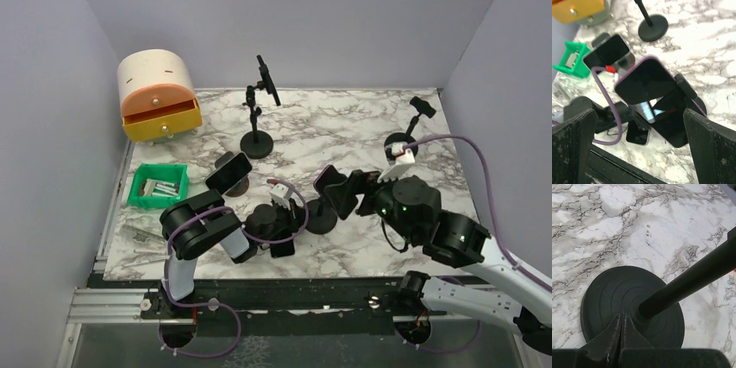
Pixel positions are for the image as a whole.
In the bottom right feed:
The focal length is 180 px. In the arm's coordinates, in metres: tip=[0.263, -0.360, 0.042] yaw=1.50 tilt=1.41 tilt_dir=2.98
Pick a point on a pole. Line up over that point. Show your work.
Pole: pixel (689, 282)
Spot straight below the gripper: (610, 328)
Offset right in the picture ≈ 0.021 m
Offset up in the picture ≈ 0.007 m
Picture right, in the arm's axes = (cos(yaw), sin(yaw)) = (cos(1.50), sin(1.50)) = (0.071, 0.997)
Picture up, in the arm's axes = (-sin(yaw), cos(yaw)) = (-0.997, 0.071)
Move = offset right × picture right + offset up × picture up = 0.021 × (0.071, 0.997) + 0.007 × (-0.997, 0.071) = (-0.005, 0.021) m
Goal = tip + move = (0.263, -0.360) + (-0.005, 0.021) = (0.258, -0.339) m
Distance to move = √((-0.005)² + 0.021²) = 0.022 m
Lined up to begin with (within 0.02 m)? 0.022 ≥ 0.02, so no
